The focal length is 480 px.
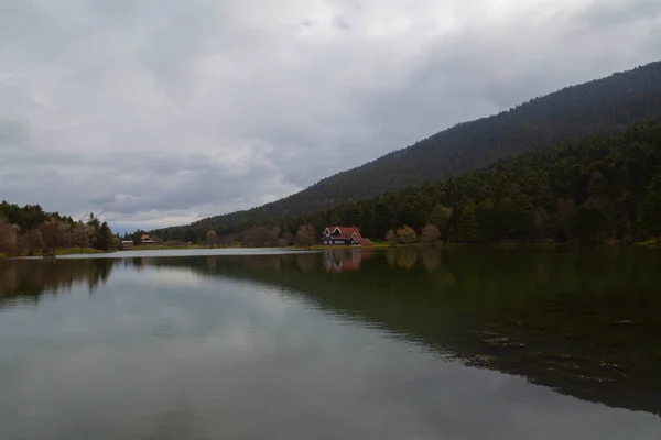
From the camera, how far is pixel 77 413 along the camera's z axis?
42.2 ft

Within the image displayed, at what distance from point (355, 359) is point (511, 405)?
6312 millimetres

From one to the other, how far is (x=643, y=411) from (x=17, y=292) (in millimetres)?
44502

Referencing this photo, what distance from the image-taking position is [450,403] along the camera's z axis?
1277 cm

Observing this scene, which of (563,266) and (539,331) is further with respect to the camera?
(563,266)

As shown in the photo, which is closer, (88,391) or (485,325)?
(88,391)

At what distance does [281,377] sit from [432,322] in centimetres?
1003

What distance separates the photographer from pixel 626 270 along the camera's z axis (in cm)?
4472

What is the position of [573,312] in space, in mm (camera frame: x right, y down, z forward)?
(12339, 4729, 24281)

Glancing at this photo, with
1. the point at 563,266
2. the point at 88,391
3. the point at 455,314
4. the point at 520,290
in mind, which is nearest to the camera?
the point at 88,391

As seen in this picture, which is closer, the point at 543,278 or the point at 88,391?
the point at 88,391

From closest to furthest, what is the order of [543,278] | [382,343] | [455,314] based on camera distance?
[382,343]
[455,314]
[543,278]

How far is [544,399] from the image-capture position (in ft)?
41.8

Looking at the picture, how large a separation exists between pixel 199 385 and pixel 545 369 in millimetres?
11017

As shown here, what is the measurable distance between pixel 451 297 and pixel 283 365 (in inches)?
673

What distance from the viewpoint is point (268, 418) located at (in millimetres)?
12156

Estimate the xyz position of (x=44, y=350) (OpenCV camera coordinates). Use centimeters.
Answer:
(-1185, 541, 1981)

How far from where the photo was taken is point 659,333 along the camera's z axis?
63.6 ft

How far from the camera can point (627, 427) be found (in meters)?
11.0

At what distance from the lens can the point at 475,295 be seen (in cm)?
3180

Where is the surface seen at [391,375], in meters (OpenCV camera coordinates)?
(1.97, 5.03, 15.41)

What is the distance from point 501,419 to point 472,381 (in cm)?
275

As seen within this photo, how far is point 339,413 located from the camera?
12.5 m
